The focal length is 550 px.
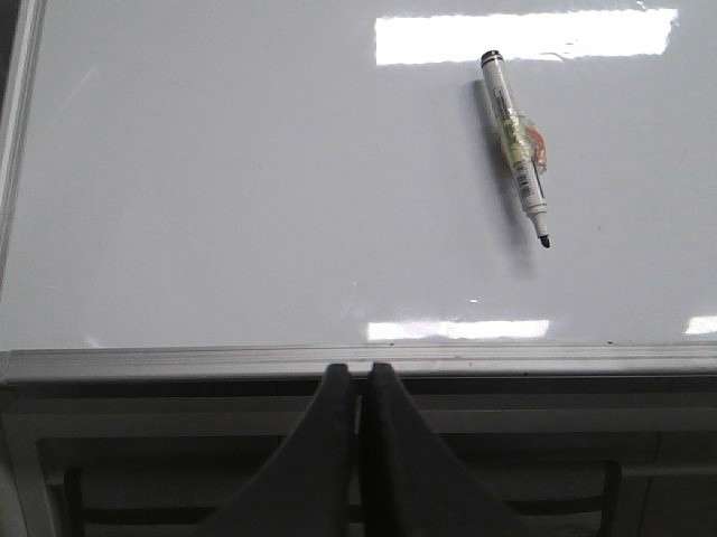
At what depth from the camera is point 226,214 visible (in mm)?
357

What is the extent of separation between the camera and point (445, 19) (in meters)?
0.403

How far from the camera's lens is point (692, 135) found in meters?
0.386

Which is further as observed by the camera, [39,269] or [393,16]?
[393,16]

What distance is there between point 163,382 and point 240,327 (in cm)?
5.4

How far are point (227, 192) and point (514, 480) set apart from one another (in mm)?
292

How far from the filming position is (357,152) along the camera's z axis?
14.65 inches

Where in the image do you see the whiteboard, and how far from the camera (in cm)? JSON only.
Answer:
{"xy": [248, 180], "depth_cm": 36.4}

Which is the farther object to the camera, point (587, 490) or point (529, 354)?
point (587, 490)

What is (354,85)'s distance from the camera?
15.17 inches

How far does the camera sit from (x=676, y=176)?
37.8cm

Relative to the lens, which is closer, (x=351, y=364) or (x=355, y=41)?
(x=351, y=364)

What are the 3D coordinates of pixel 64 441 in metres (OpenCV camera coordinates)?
(-0.197, 0.131, 0.374)

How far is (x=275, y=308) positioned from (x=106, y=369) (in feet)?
0.338

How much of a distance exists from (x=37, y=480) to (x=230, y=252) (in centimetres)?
21.3

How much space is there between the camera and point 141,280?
344mm

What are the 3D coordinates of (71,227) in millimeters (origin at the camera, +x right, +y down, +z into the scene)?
(-181, -12, 350)

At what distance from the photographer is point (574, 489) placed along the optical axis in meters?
0.413
